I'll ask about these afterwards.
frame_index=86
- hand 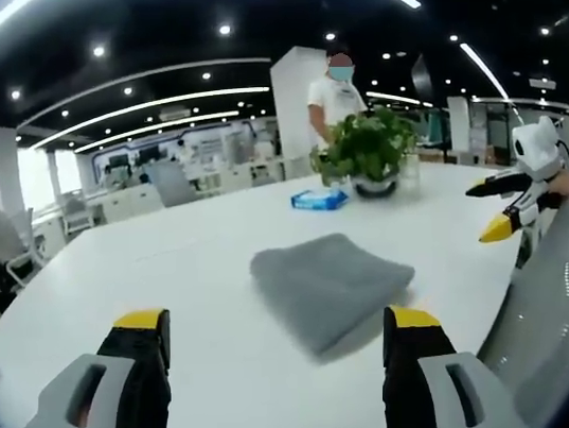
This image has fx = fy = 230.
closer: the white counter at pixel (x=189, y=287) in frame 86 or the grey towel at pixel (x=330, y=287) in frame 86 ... The grey towel.
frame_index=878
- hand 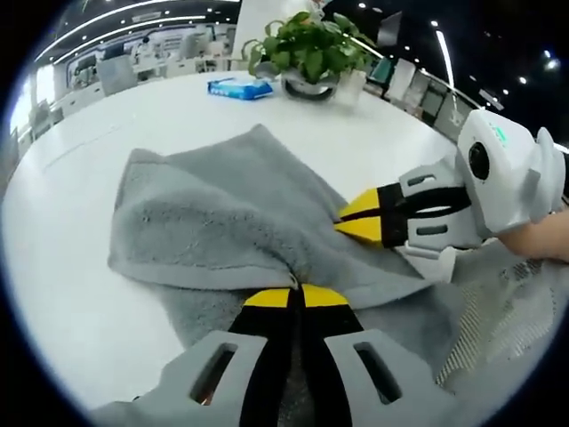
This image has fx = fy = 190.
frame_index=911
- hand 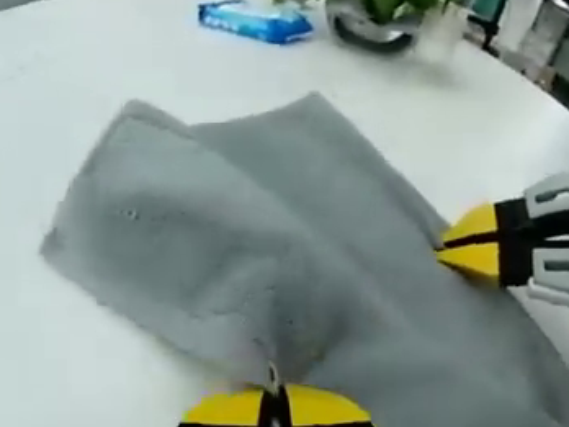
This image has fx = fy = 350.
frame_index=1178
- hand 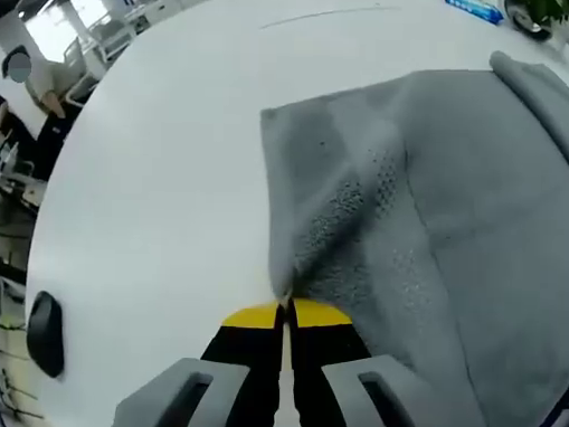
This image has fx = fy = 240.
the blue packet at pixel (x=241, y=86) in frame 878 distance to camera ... 39.2 centimetres.
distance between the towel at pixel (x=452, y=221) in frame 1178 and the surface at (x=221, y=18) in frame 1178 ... 62.1 centimetres.
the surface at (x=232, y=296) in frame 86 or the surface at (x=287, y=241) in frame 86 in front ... The surface at (x=232, y=296) in frame 86.
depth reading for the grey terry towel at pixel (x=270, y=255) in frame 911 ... 15.2 centimetres.
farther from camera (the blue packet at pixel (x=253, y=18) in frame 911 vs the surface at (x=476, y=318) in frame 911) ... The blue packet at pixel (x=253, y=18) in frame 911.
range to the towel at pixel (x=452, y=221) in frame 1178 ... 12.7 centimetres.
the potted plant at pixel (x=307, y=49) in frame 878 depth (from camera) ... 36.1 centimetres.
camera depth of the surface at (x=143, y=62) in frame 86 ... 240.9 centimetres.
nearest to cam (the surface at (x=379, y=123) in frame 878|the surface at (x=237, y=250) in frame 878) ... The surface at (x=237, y=250) in frame 878.
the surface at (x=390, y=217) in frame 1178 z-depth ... 13.9 centimetres.
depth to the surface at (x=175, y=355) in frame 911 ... 13.7 centimetres.
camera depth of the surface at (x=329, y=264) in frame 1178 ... 13.4 centimetres.
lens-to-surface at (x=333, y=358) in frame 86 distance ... 19.7 centimetres.
